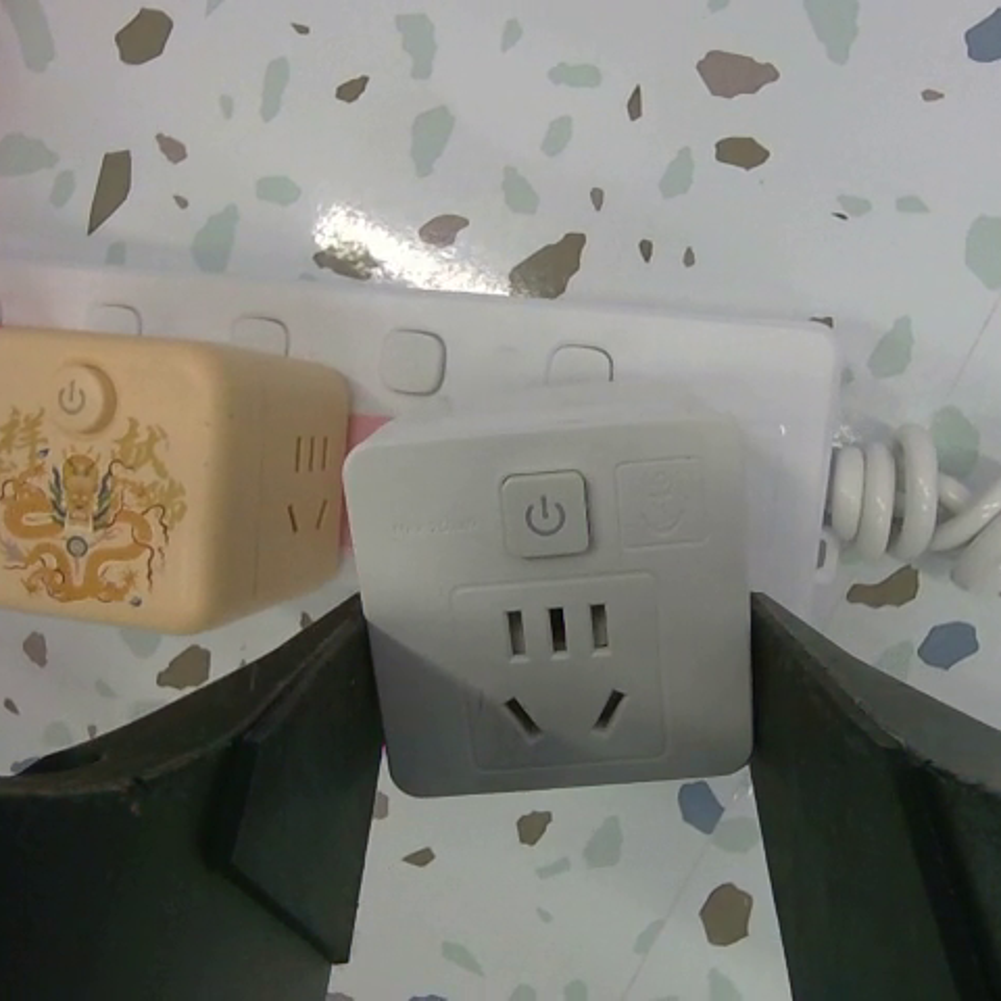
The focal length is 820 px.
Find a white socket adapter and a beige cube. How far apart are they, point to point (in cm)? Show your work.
White socket adapter: pixel (549, 532), depth ~ 11.9 cm
Beige cube: pixel (151, 480), depth ~ 15.1 cm
Offset across the image ~ 7.5 cm
Depth offset = 15.1 - 11.9 = 3.2 cm
Straight-line distance = sqrt(offset across the image**2 + depth offset**2) = sqrt(7.5**2 + 3.2**2) = 8.2 cm
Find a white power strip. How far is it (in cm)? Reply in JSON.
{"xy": [416, 353], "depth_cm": 20.3}
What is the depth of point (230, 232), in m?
0.239
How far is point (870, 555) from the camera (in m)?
0.202
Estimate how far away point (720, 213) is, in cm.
21.9
